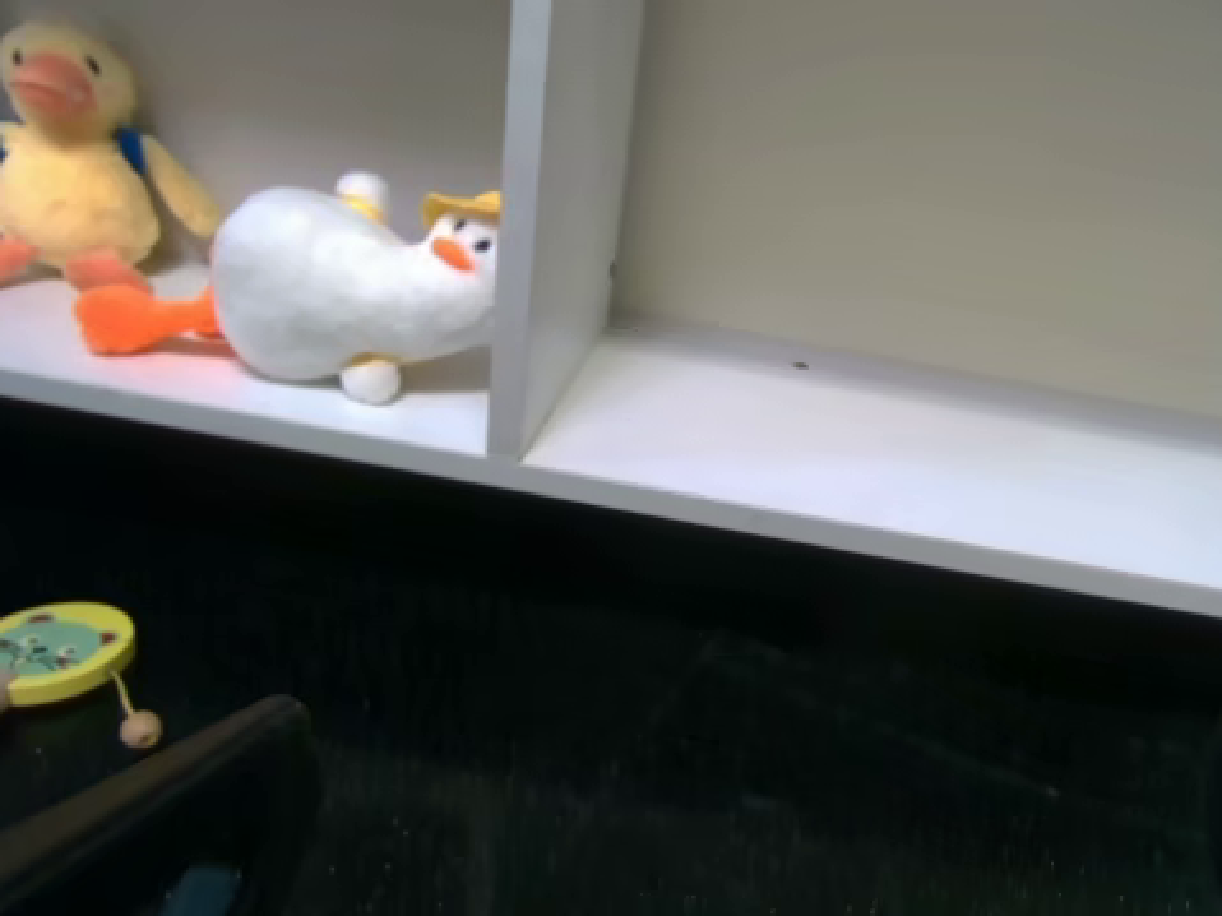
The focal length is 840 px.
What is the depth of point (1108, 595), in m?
0.320
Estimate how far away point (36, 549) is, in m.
0.358
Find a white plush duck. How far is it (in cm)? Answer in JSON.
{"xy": [338, 302], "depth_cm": 31.4}
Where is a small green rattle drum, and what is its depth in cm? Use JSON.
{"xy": [52, 651], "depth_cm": 29.2}
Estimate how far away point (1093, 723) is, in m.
0.367
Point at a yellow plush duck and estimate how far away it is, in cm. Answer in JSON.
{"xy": [70, 162], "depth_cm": 37.7}
